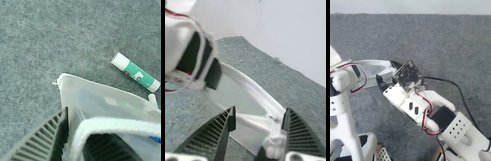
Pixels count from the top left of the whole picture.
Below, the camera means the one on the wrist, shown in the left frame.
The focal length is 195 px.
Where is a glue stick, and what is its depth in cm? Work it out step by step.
Pixel: (135, 72)
Endpoints: (113, 56), (158, 89)
Apparent size = sqrt((158 - 113)**2 + (89 - 56)**2) = 56 px
Physical size ~ 8.1 cm
Depth = focal length * physical size / apparent size = 195 * 8.1 / 56 = 28.2 cm
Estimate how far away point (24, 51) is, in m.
0.26
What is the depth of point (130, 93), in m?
0.27
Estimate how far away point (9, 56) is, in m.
0.26
